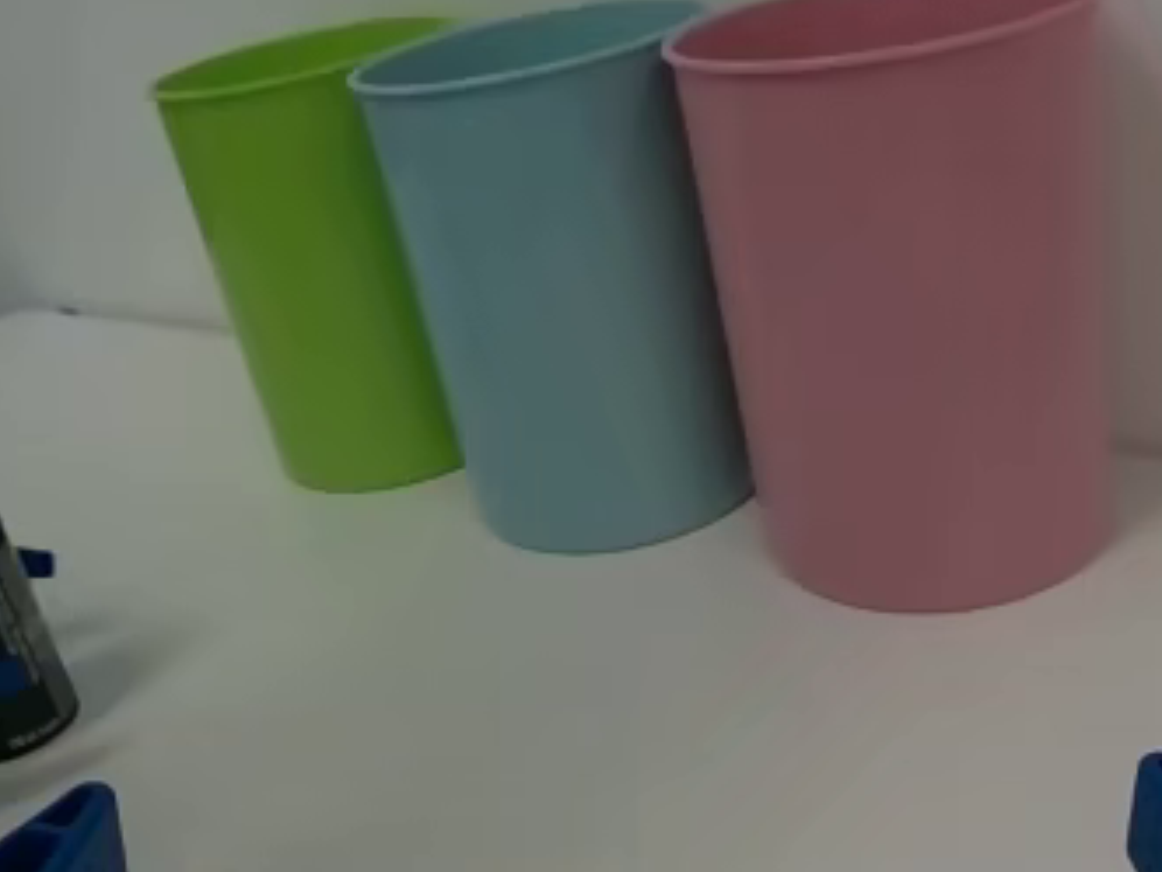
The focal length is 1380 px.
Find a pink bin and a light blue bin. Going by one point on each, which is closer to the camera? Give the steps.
Pink bin: at (904, 236), depth ≈ 44.6 cm
Light blue bin: at (547, 211), depth ≈ 53.3 cm
Comparison: 44.6 < 53.3
Closer: pink bin
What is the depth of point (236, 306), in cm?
70.2
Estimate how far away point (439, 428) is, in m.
0.706
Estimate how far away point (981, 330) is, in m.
0.461
